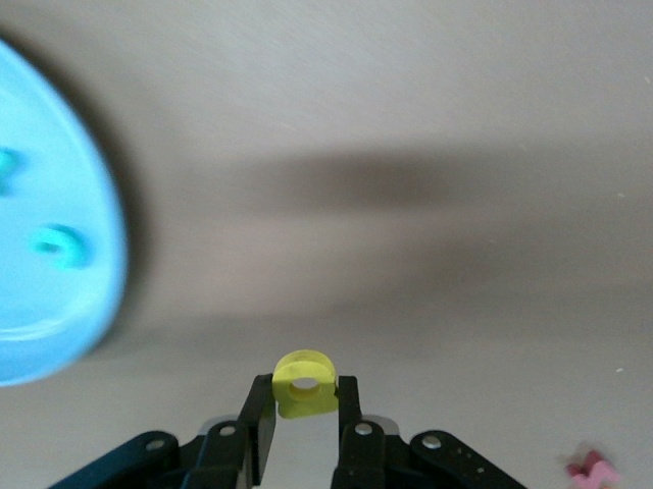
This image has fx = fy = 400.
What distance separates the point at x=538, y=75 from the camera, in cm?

17.7

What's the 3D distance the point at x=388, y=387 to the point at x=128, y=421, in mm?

170

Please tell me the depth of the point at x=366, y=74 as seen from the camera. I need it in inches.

7.1

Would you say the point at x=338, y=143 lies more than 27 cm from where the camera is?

no

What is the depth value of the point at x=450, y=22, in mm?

171

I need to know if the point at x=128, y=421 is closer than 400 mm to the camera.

yes

